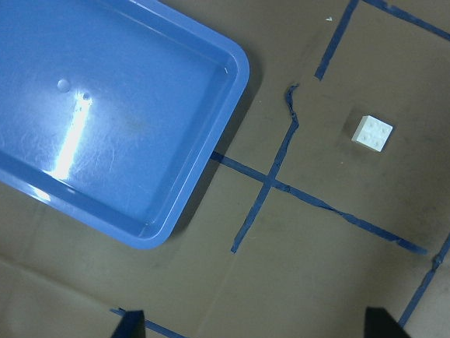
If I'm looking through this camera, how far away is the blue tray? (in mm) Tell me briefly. 438 millimetres from the camera.
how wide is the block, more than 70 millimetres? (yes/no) No
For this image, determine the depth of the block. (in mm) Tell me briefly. The depth is 418 millimetres.
